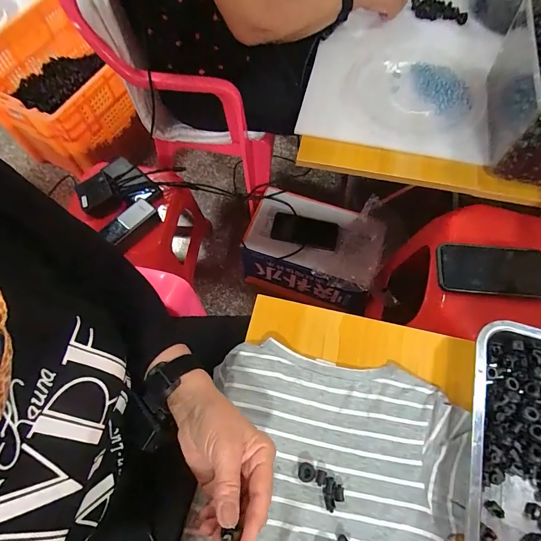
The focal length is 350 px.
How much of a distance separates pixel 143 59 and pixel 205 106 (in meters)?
0.148

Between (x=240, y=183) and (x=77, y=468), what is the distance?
105.7 cm

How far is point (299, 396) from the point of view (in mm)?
397

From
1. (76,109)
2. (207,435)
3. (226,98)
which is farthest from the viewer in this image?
(76,109)

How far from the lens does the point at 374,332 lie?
1.400ft

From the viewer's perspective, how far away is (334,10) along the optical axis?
0.653 meters

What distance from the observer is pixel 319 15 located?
2.126 feet

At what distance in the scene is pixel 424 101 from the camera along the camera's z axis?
0.639 metres

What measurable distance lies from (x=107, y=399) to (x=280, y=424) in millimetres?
183

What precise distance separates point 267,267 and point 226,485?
655mm

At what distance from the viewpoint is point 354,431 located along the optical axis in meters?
0.379

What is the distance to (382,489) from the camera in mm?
358

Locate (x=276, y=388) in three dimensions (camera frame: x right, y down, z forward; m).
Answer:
(0.007, 0.135, 0.400)

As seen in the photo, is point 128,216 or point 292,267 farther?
point 292,267

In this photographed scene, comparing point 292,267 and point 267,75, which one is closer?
point 267,75

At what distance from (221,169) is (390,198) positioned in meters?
0.608

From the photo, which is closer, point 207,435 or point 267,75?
point 207,435

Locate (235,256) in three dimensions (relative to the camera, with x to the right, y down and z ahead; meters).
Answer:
(-0.104, -0.043, 1.056)

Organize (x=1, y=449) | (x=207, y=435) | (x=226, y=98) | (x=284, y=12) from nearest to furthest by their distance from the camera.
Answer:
1. (x=1, y=449)
2. (x=207, y=435)
3. (x=284, y=12)
4. (x=226, y=98)

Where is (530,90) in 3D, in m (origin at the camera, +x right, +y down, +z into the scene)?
(0.390, -0.271, 0.527)

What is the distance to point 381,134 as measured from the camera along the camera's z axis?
2.024 ft

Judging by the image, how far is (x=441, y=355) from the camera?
16.28 inches

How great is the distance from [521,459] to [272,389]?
0.265m
